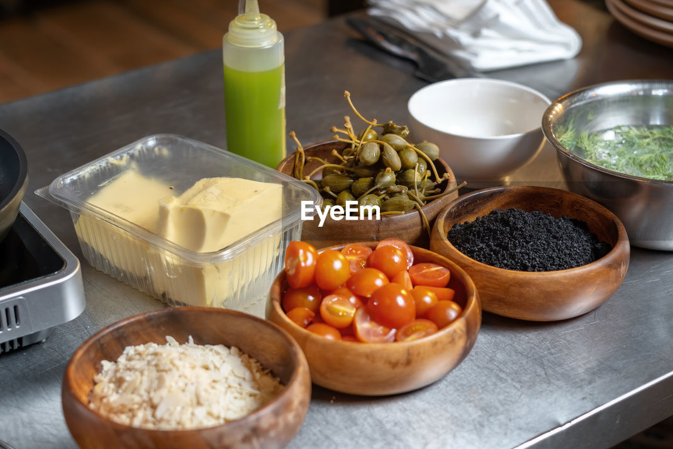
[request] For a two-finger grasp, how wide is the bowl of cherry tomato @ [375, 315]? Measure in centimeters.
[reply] About 13.1 cm
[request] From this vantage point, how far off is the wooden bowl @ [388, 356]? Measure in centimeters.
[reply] About 75.5 cm
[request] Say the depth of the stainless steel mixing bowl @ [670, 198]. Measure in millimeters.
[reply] About 889 mm
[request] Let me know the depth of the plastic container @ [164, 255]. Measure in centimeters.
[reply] About 81.9 cm
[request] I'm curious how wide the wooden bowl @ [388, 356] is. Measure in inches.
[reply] About 4.1 in
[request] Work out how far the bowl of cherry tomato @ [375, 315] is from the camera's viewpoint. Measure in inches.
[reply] About 30.7 in
